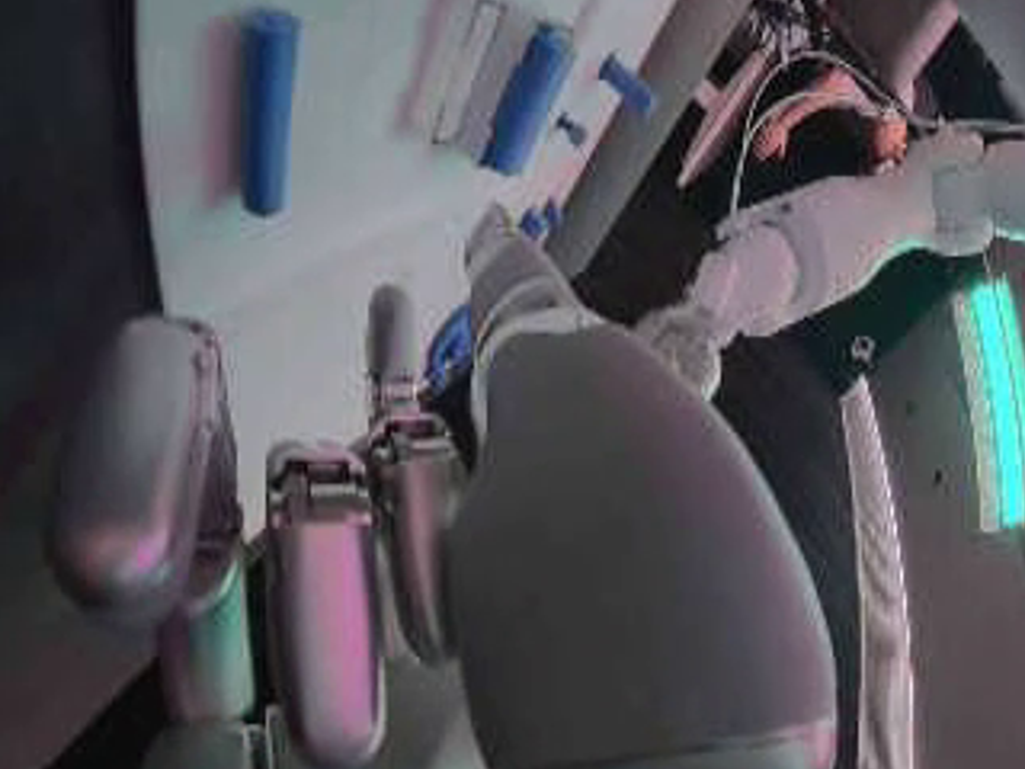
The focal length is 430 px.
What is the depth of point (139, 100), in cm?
7.6
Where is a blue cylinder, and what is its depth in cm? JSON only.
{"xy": [270, 40], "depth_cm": 8.2}
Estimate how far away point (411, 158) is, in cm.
18.2
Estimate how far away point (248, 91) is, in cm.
9.1
